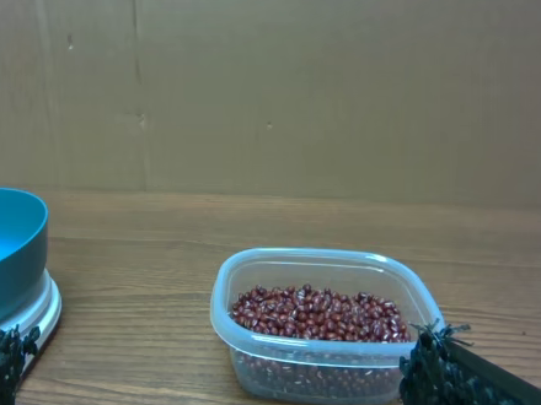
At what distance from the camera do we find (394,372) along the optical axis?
0.880 ft

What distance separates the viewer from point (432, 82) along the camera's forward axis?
57.4cm

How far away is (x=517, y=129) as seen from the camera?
1.976ft

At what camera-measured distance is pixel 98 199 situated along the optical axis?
593mm

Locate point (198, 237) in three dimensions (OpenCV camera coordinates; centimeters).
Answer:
(-9.3, 4.5, 50.6)

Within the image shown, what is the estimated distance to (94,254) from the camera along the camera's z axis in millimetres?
454

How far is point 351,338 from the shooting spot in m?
0.296

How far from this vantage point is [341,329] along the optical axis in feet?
0.996

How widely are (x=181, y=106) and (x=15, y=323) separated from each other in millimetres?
382

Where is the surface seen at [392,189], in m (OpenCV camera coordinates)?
(0.184, -0.019, 0.637)

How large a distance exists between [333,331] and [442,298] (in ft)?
0.584

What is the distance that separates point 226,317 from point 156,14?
0.442 meters

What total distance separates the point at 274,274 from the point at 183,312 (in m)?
0.099

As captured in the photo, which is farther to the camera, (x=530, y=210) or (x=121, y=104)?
(x=530, y=210)

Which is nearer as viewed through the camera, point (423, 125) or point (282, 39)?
point (282, 39)

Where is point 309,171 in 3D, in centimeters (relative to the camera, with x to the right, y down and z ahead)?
(5.7, -4.8, 62.3)

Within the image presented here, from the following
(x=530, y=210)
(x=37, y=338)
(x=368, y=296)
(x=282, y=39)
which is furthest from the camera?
(x=530, y=210)

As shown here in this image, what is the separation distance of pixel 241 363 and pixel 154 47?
0.450 meters

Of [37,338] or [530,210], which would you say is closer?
[37,338]

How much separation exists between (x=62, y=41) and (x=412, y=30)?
1.575ft

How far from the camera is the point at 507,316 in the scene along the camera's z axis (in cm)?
40.9

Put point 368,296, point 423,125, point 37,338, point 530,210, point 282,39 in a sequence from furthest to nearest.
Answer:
1. point 530,210
2. point 423,125
3. point 282,39
4. point 368,296
5. point 37,338

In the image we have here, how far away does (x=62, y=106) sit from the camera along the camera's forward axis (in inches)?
22.57
